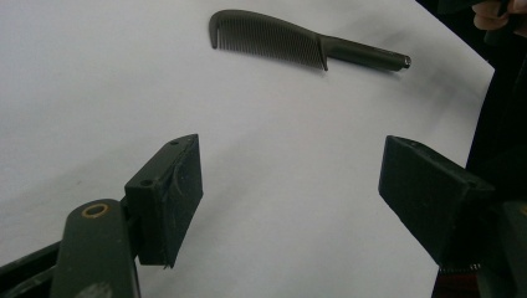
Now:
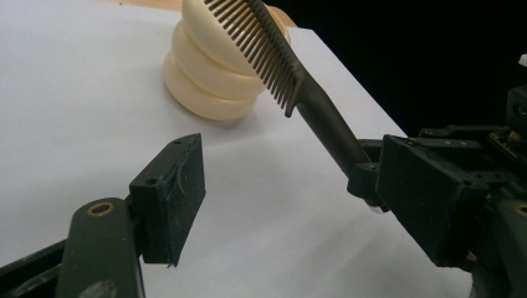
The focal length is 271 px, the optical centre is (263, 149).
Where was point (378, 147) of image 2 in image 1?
moved
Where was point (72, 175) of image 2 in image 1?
[101, 11]
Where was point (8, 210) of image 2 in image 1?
[56, 34]
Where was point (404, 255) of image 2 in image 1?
[422, 85]
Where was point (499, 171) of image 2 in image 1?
moved
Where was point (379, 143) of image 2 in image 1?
moved
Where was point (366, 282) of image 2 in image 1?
[391, 102]
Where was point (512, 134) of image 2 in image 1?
moved
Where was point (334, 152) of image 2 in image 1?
moved
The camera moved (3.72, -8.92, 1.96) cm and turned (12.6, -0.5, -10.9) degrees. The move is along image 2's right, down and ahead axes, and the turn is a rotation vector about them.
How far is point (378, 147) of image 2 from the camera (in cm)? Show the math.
Same point in image 1: it moved, so can't triangulate
Depth by eye ≈ 18.1 cm
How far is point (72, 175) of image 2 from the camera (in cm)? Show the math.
Same point in image 1: (101, 11)
Lens distortion: small
With the camera's turn undone = (101, 11) rotated by (-12.6, 0.5, 10.9) degrees = (139, 55)
Disparity in y = 55 − 175 = -120 px
Pixels from centre = 55 − 149 = -94 px
Depth = (focal length × move down − pixels from centre × move ahead) ÷ disparity = (271 × (-8.92) − (-94) × 1.96) ÷ (-120) = (-2417.32 − (-184.24)) ÷ (-120) = -2233.08 ÷ (-120) = 18.6 cm
